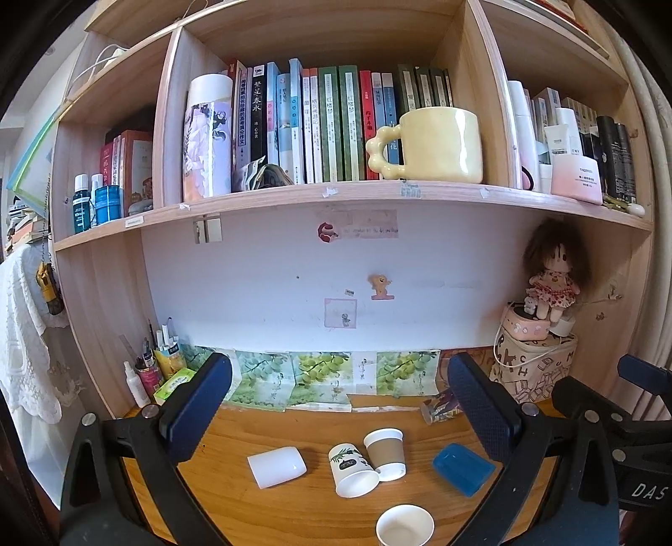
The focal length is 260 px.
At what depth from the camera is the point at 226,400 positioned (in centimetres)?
56.4

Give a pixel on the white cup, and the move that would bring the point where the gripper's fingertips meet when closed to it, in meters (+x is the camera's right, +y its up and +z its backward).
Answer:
(276, 466), offset (-0.098, -0.273, -0.207)

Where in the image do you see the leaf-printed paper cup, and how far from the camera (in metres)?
(350, 470), 0.315 metres

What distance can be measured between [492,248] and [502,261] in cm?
4.5

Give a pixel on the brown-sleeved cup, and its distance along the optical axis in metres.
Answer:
(386, 453), 0.353 metres

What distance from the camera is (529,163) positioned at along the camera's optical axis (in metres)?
0.22

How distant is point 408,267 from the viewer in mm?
537

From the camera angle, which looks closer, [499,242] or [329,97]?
[329,97]

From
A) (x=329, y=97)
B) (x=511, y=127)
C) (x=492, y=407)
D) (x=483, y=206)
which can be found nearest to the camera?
(x=492, y=407)

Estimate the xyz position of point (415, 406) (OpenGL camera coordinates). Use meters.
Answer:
(0.182, -0.292, -0.530)

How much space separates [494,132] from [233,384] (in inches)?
29.99

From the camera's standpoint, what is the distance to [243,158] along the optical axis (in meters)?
0.34

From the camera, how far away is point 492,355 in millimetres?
573

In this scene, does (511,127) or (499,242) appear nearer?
(511,127)

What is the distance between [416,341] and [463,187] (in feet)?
1.45

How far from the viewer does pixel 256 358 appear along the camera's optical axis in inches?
24.80

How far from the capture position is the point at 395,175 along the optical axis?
270 mm

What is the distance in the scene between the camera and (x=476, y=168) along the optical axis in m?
0.22

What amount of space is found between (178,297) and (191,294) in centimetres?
5.1

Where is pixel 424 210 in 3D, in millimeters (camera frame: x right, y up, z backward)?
(183, 145, -502)
